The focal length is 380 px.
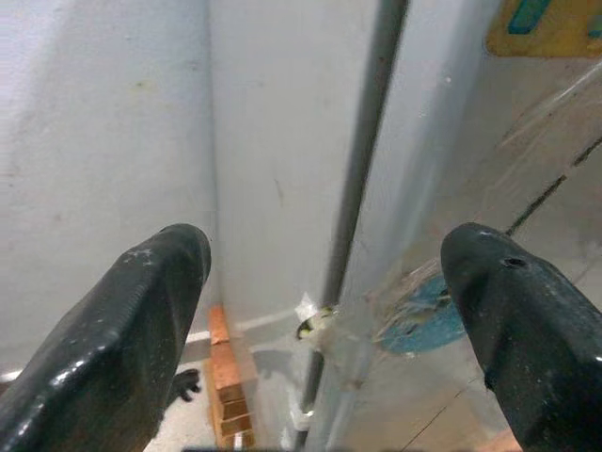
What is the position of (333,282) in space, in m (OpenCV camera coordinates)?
(0.016, 0.029, 0.197)

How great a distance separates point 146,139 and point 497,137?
575mm

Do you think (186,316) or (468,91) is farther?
(468,91)

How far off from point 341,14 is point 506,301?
0.386ft

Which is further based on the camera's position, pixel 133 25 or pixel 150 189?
pixel 150 189

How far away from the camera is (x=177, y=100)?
22.86 inches

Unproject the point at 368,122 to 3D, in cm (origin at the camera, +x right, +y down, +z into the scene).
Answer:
(2.4, -3.8, 14.1)

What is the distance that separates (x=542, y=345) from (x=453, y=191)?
0.289ft

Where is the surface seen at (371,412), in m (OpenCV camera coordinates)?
(0.047, 0.128, 0.261)

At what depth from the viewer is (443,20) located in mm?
107

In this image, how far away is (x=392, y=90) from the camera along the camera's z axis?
0.125m

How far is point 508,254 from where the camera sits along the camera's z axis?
0.080 m

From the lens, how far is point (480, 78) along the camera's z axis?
0.117 meters

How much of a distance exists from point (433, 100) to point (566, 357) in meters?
0.086

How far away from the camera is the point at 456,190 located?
14.3 centimetres

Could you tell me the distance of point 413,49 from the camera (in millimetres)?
113

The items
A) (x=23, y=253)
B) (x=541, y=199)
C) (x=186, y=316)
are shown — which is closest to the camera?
(x=186, y=316)

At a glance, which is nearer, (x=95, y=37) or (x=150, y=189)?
(x=95, y=37)

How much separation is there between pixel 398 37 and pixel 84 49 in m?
0.534

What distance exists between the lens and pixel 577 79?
0.404ft

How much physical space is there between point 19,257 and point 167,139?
0.327m

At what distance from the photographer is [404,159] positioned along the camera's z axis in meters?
0.133

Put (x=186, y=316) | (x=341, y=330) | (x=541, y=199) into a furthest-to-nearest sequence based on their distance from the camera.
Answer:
(x=341, y=330)
(x=541, y=199)
(x=186, y=316)
